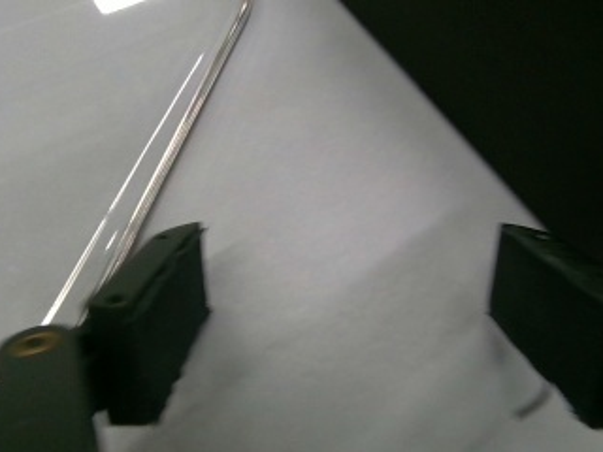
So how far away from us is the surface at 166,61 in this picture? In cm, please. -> 13.7 cm
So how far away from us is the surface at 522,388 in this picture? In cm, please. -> 10.5 cm
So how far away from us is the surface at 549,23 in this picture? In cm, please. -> 8.7 cm
